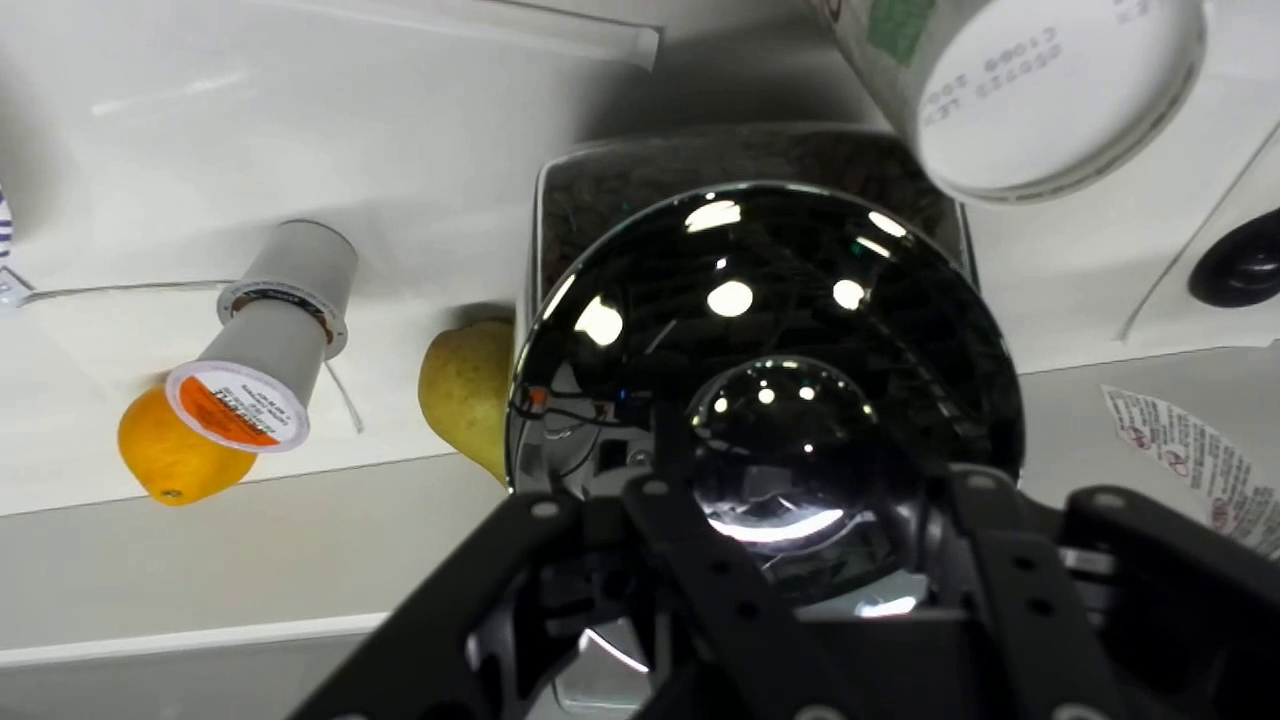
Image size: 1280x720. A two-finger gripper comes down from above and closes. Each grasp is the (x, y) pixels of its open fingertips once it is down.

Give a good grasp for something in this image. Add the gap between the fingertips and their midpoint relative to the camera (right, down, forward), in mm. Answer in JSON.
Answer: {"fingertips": [[162, 318], [355, 388]], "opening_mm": 73, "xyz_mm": [-152, -4, 292]}

